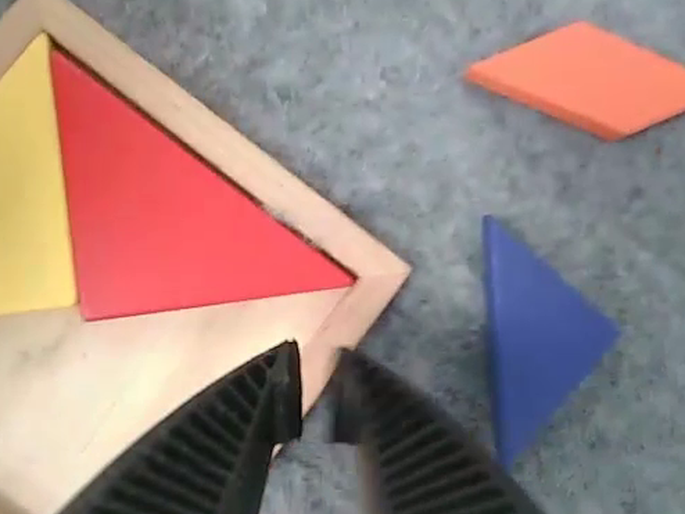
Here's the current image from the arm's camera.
Depth estimate for point (680, 50), please. In millimetres, please. -> 194mm
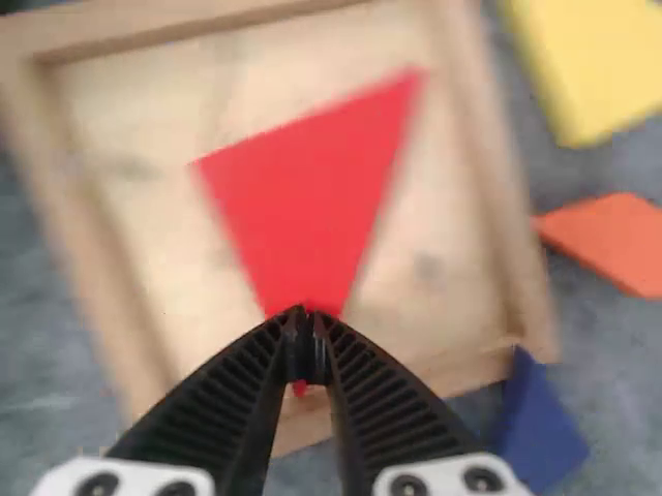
Depth estimate for point (472, 331), please. In millimetres, please. -> 153mm
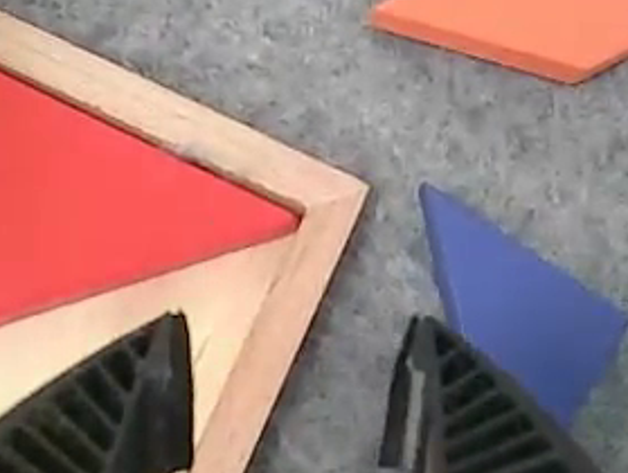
Depth estimate for point (259, 390), please. In millimetres, please. -> 199mm
